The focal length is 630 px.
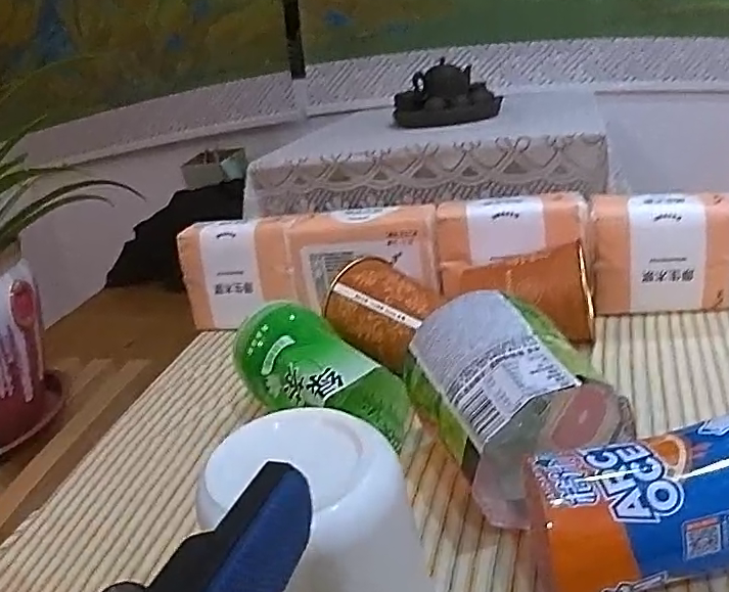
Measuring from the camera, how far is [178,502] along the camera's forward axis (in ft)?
1.116

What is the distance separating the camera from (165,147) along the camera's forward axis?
2.071 metres

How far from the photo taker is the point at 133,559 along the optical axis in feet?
0.985

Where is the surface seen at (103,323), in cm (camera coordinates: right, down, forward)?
(-67.4, 6.8, 151.7)

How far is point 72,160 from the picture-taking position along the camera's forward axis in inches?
87.50

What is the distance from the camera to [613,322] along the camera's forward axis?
1.425 ft

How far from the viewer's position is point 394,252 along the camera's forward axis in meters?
0.470

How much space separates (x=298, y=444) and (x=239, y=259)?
32.3cm

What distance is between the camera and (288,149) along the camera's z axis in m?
1.337

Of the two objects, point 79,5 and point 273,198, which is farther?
point 79,5

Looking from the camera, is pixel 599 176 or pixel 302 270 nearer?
pixel 302 270

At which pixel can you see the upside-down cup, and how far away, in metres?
(334,568), 0.177 metres

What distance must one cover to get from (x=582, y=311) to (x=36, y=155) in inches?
97.74

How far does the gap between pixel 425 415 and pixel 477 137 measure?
902mm

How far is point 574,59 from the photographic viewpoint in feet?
5.268

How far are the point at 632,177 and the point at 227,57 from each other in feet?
4.277

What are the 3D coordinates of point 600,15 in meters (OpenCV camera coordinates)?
(0.612, -0.783, 1.530)

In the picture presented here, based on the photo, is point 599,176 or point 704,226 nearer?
point 704,226
